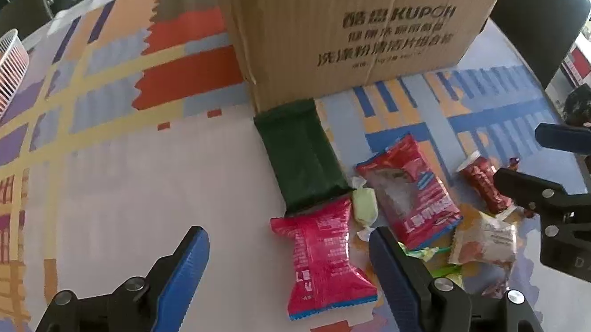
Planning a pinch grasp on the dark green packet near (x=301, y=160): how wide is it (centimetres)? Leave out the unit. 4.8
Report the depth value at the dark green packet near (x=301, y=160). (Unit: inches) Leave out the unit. 7.9
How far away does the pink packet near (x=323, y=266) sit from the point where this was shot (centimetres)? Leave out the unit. 15.0
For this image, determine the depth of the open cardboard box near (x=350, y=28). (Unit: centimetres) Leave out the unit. 16.2
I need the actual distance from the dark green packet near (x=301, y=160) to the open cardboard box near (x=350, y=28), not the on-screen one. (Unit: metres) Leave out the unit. 0.101
